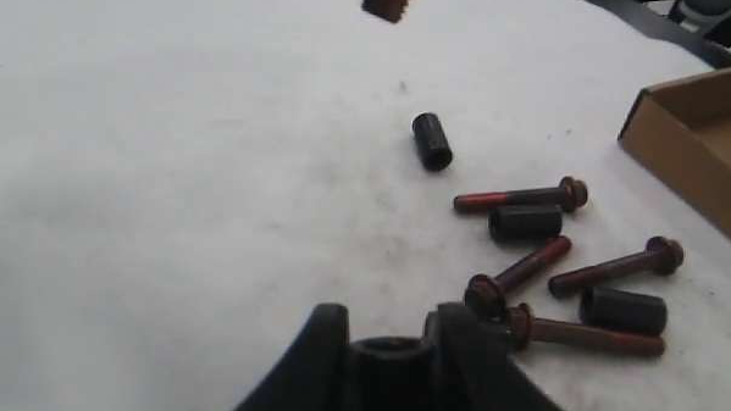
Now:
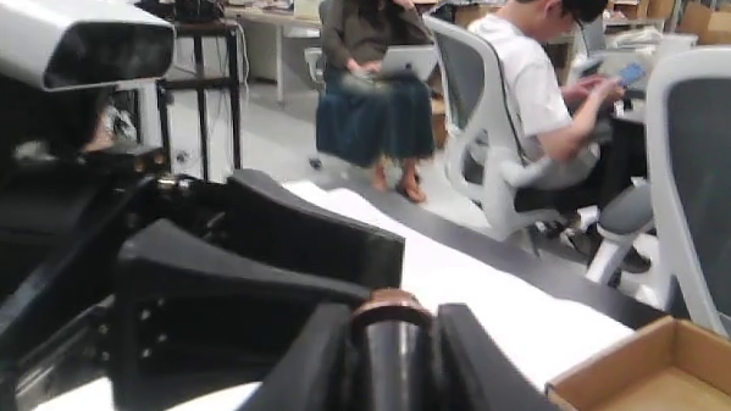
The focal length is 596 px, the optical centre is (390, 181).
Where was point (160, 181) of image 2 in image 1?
moved
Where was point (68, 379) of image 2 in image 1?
moved
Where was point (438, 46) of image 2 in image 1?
out of view
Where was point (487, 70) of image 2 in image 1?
out of view
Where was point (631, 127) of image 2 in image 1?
out of view
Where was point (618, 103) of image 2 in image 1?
out of view
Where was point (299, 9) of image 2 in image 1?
out of view
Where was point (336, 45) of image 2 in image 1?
out of view
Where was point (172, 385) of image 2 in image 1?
moved
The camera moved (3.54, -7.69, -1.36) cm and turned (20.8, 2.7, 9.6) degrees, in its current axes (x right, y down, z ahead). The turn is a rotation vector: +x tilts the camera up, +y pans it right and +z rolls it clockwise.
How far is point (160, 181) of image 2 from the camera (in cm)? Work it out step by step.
Same point in image 1: it moved, so can't triangulate
Estimated depth: about 21.6 cm
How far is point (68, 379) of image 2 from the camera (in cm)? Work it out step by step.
Same point in image 1: it moved, so can't triangulate
Estimated depth: about 16.3 cm
